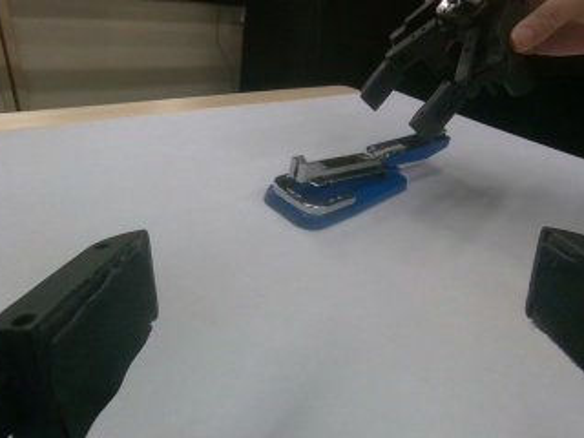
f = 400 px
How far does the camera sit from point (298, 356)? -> 7.3 inches
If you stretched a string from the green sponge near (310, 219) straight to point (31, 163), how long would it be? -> not in this picture
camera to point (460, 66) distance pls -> 11.0 inches
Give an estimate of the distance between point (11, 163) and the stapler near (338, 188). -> 9.4 inches
